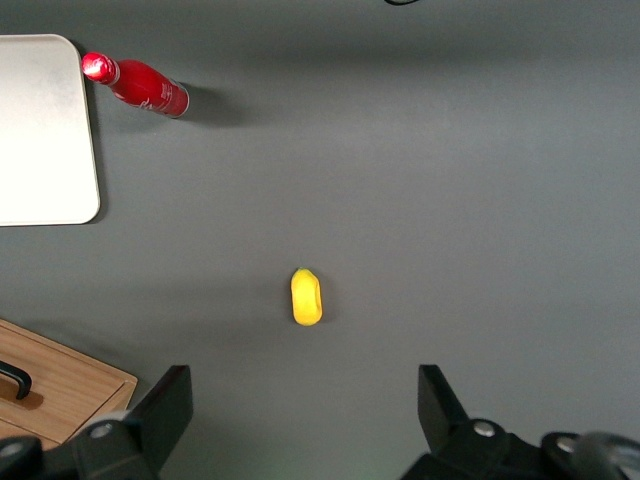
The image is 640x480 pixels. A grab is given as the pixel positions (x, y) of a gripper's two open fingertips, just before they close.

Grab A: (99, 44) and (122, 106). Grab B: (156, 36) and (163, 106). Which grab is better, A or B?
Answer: A

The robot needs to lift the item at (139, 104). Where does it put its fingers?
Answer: [[114, 102], [130, 57]]

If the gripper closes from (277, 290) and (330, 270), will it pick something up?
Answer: Yes

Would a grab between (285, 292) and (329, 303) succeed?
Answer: Yes

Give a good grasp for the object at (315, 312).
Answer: [[287, 297], [327, 293]]

